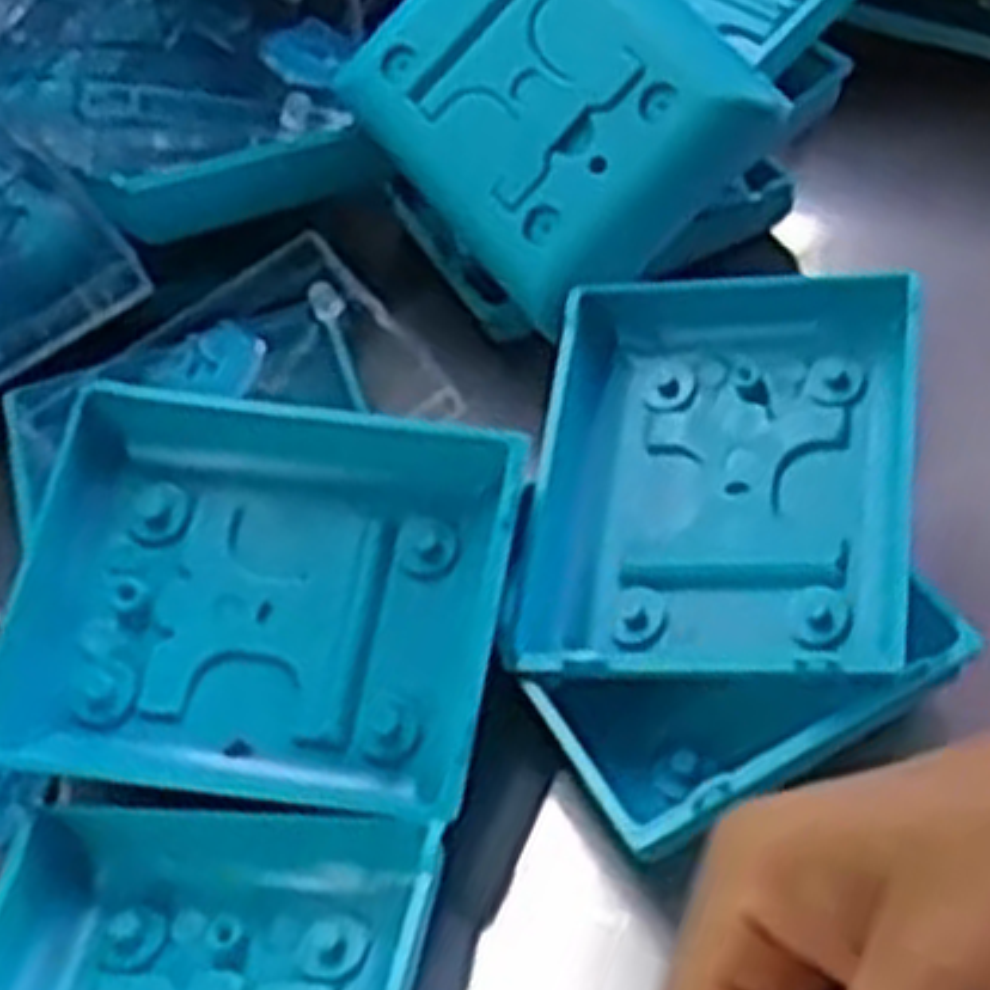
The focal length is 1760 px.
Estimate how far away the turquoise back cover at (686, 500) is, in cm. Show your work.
Opposite edges: (534, 482), (913, 480)
Physical size ≈ 9.6 cm
Size in the image = sqrt((913 - 534)^2 + (482 - 480)^2) = 379 px
Distance from the camera = focal length * physical size / size in the image = 1760 * 9.6 / 379 = 44.6 cm
